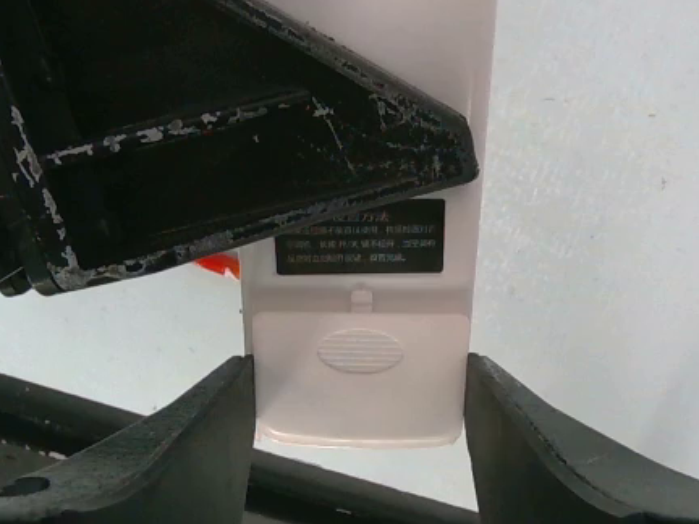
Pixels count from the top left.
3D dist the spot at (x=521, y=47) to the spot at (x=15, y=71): 232 millimeters.
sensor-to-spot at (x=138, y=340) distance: 342 millimeters.
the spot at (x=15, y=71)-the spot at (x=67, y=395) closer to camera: The spot at (x=15, y=71).
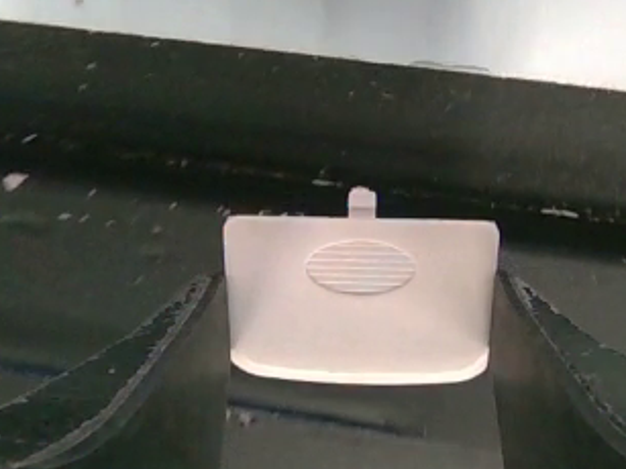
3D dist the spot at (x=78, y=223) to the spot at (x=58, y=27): 52 millimeters.
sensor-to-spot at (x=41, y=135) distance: 225 millimeters.
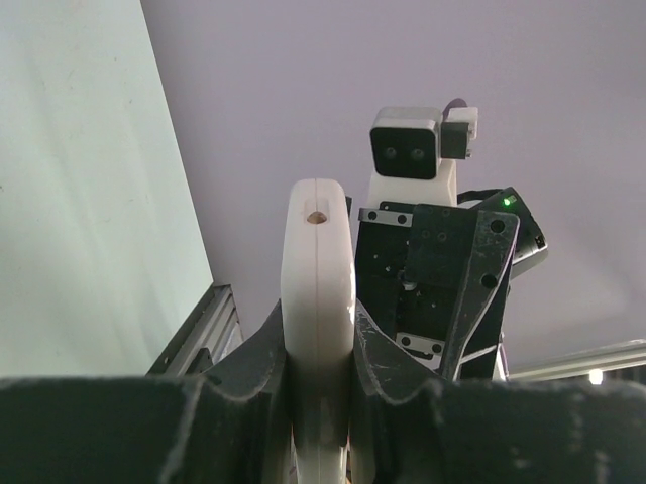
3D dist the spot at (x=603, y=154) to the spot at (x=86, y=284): 813 millimeters.
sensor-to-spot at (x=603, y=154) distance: 698 millimeters.
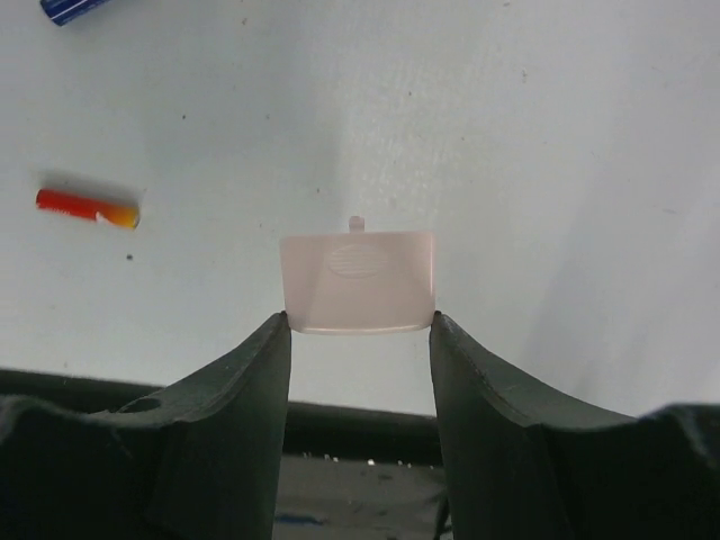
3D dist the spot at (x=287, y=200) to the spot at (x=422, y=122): 79 millimeters.
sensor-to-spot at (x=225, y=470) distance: 74 millimeters.
